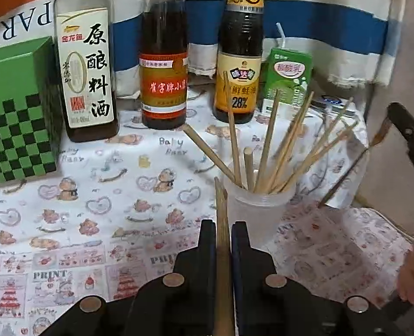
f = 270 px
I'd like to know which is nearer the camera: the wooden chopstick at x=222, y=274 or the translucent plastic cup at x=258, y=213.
wooden chopstick

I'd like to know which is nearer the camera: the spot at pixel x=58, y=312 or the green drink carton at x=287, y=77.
spot at pixel x=58, y=312

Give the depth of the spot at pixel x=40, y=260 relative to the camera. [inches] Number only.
12.6

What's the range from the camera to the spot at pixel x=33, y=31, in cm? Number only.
27.6

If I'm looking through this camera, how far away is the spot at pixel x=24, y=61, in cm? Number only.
18.8

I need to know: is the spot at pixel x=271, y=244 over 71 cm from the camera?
no

